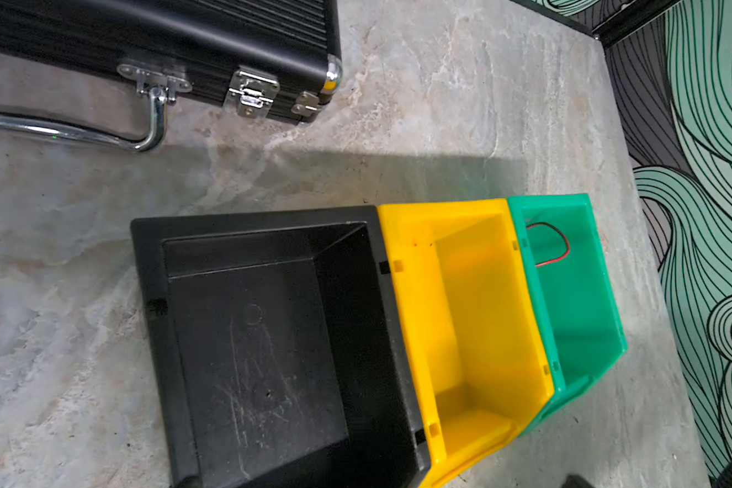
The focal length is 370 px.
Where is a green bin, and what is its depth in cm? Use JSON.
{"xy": [578, 318], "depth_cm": 36.5}
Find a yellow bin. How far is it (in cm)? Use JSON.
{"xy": [471, 332], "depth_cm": 31.7}
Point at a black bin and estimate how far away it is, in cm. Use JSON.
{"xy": [284, 374], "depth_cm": 24.4}
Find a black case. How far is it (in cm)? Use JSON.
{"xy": [202, 5], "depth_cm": 19.2}
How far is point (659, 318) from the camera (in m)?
0.57
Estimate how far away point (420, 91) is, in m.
0.37
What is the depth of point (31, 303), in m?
0.19
